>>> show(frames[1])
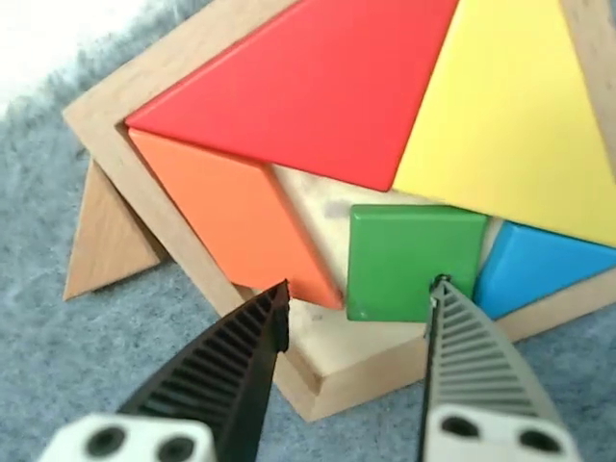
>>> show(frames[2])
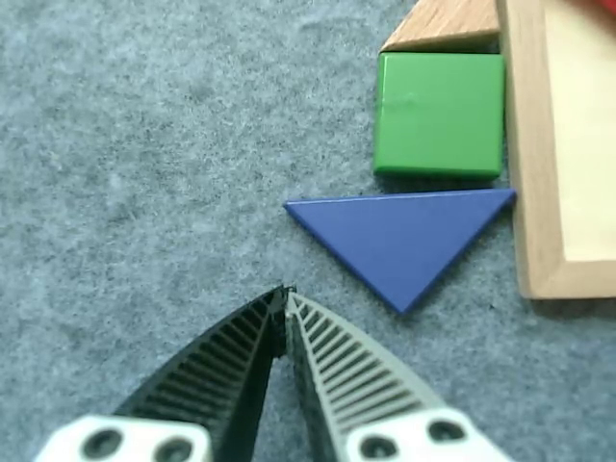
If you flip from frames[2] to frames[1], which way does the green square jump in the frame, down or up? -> down
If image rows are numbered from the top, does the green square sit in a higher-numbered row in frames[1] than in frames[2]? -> yes
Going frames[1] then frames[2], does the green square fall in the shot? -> no
